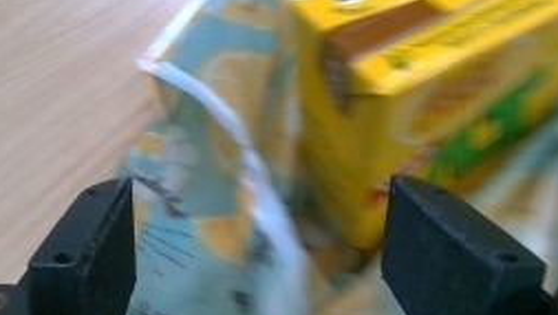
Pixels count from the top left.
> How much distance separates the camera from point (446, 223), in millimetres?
Its depth is about 83 millimetres.
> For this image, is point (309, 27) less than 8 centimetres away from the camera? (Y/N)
N
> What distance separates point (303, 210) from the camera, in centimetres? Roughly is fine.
Its depth is about 20 centimetres.
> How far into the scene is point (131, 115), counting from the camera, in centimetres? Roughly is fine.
Its depth is about 25 centimetres.
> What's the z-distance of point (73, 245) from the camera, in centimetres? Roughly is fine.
Depth: 7 centimetres.
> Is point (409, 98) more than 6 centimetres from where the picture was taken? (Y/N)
Y
